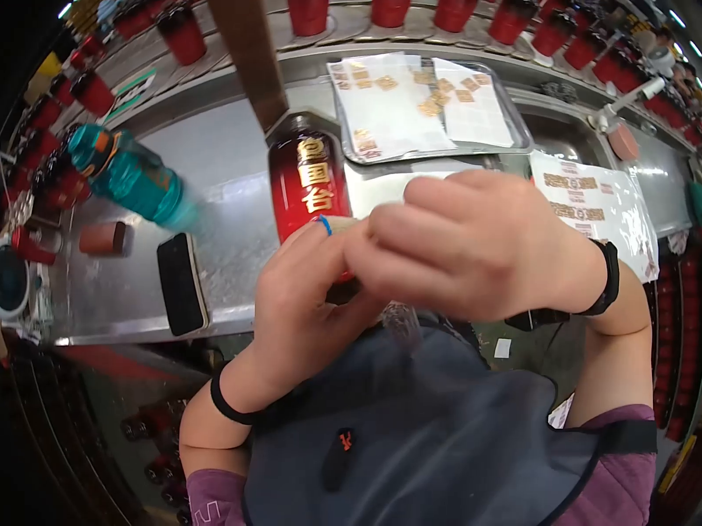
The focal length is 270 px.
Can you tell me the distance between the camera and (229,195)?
38.9cm

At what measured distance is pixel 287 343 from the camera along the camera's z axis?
161 mm

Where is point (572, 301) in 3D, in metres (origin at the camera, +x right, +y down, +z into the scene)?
(0.145, 0.025, 0.133)

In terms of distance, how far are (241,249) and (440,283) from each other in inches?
13.14

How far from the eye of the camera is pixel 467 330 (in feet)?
1.499

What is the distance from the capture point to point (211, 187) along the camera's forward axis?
38.9 centimetres

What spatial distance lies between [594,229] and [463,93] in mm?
385

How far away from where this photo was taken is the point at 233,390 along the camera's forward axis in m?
0.204

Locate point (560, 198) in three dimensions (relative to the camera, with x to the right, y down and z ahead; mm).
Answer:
(385, -123, 381)

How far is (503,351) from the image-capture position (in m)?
0.985

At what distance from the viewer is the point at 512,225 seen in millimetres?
99

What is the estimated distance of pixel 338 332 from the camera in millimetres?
168

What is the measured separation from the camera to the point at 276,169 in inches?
10.49

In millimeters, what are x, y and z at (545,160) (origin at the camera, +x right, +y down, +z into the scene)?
(360, -199, 385)
